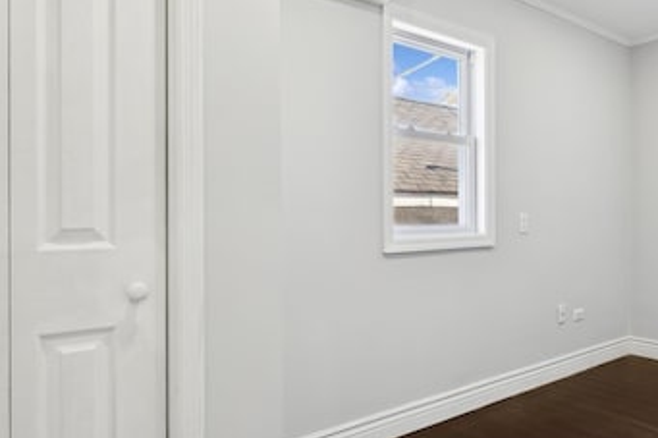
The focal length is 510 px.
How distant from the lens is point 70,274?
1246 millimetres

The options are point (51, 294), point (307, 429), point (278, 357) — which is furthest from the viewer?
point (307, 429)

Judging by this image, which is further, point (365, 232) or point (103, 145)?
point (365, 232)

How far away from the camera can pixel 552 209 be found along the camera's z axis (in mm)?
3299

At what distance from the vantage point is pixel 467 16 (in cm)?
283

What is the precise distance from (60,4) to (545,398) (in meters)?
3.04

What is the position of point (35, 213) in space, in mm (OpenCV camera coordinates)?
(-632, -15, 1211)

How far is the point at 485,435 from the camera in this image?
2.54 meters

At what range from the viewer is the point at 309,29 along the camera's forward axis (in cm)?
227

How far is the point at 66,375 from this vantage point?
4.11 feet

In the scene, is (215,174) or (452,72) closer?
(215,174)

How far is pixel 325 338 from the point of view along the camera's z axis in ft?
7.72

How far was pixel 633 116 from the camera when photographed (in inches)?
150

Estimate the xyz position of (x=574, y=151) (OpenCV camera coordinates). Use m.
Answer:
(1.72, -0.47, 3.41)

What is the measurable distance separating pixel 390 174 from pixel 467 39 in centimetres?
98

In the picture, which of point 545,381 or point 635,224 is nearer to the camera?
point 545,381

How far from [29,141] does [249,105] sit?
502mm

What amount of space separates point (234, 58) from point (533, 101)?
2413 millimetres

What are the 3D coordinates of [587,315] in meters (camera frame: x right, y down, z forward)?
(1.87, 0.69, 3.53)

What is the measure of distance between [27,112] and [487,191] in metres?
2.36

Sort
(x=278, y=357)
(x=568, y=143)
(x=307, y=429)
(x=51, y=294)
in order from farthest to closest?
(x=568, y=143) > (x=307, y=429) > (x=278, y=357) > (x=51, y=294)

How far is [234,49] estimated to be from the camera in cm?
137

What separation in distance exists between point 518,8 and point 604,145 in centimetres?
129
